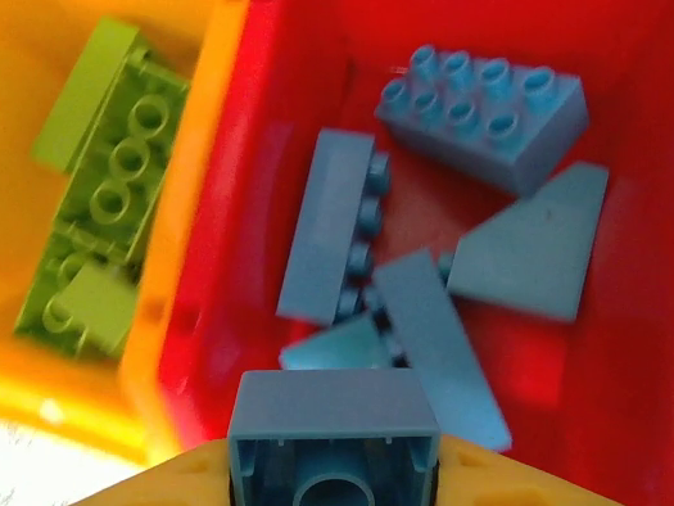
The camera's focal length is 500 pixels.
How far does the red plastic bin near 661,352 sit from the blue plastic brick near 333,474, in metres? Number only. 0.081
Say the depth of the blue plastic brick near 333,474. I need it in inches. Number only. 2.9
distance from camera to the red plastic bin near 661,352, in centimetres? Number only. 11.0
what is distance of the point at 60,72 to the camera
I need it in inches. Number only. 7.8
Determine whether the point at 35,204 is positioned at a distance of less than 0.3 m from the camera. Yes
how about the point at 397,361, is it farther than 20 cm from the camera No
